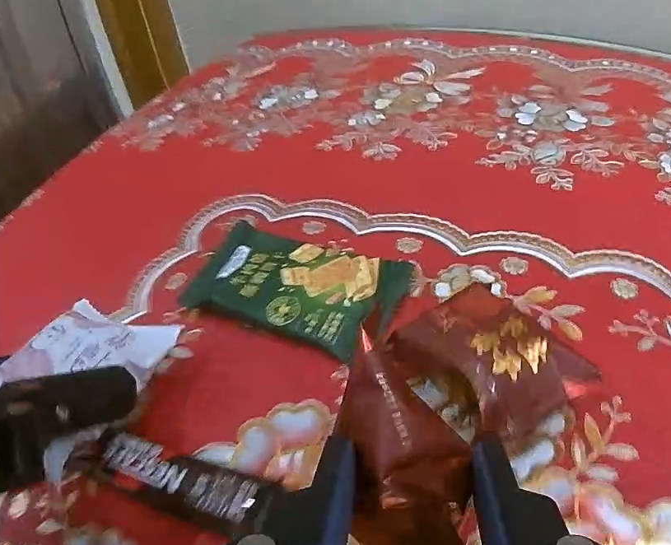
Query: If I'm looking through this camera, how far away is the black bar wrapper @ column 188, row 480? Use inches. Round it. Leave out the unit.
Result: 6
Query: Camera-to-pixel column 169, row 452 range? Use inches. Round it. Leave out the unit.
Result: 7
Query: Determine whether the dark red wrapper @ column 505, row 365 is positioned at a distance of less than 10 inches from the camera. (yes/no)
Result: yes
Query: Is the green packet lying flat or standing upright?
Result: The green packet is lying flat.
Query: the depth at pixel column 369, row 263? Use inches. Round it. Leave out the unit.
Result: 8
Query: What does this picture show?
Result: Several wrapped snack packets lie on a red floral tablecloth, with black gripper fingers reaching in from the bottom and left edges.
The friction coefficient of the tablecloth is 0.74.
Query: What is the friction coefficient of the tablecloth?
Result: 0.74
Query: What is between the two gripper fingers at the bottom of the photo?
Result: A dark red shiny packet
